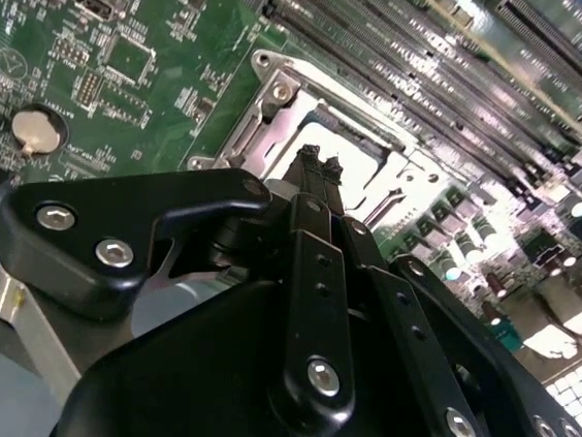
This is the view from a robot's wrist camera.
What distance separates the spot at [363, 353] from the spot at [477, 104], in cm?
It's about 13.0 cm.
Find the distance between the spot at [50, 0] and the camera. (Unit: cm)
Approximately 14.7 cm.
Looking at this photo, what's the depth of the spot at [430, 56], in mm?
Its depth is about 158 mm.
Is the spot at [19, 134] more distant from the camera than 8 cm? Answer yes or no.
Yes.
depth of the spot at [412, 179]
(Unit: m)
About 0.187 m from the camera.
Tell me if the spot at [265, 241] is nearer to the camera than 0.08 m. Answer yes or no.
No.
